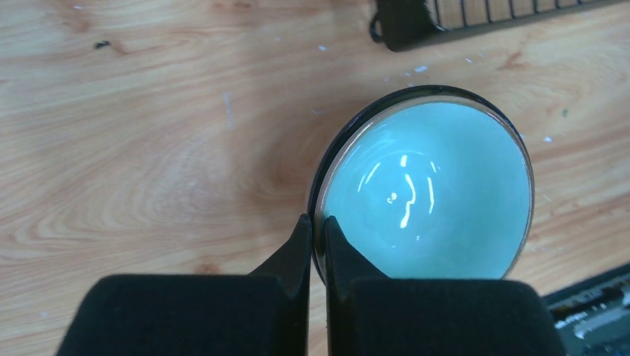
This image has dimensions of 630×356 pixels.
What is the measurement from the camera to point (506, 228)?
17.8 centimetres

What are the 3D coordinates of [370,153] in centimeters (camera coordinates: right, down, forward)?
(2.7, -1.5, 17.6)

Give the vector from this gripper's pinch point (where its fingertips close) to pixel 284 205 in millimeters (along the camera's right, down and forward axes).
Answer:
(-23, -2, 64)

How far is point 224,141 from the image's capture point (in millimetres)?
198

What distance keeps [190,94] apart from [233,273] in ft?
0.382

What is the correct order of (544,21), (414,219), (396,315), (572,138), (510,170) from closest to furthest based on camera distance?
1. (396,315)
2. (510,170)
3. (414,219)
4. (544,21)
5. (572,138)

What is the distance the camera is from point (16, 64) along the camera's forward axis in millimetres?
167

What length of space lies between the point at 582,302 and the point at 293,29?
351 mm

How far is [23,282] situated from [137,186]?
0.085 m

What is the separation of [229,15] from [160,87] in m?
0.058

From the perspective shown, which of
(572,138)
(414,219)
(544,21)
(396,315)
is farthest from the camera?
(572,138)

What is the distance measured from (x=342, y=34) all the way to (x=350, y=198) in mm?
106

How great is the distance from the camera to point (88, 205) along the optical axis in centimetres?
18.6

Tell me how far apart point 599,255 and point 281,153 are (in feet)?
0.996

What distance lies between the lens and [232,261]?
0.693 ft

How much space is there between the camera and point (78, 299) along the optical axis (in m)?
0.193

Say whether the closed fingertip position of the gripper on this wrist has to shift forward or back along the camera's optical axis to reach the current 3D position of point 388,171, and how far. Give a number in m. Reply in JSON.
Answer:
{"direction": "forward", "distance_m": 0.033}

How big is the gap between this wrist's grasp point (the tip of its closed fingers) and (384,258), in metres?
0.060

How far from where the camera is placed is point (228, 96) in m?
0.194

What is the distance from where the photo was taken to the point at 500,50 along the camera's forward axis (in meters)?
0.231

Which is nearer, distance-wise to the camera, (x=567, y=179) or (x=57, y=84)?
(x=57, y=84)

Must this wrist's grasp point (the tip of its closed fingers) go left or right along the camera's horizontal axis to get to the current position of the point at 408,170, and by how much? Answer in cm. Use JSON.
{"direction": "right", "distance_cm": 5.2}

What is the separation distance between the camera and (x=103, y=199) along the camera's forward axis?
0.614 feet

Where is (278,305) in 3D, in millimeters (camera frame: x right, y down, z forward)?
(-5, 14, 37)

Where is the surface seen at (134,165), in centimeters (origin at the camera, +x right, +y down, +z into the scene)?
(-11.0, -0.9, 18.8)

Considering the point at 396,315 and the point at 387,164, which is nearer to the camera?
the point at 396,315

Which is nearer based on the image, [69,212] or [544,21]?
[69,212]
